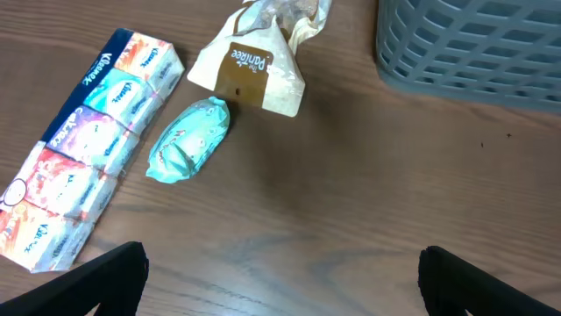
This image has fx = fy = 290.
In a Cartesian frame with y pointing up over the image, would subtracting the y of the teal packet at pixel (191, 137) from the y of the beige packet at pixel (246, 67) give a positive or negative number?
Positive.
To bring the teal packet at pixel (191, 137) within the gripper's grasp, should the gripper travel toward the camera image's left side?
Yes.
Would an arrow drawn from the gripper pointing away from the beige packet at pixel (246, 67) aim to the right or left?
Right.
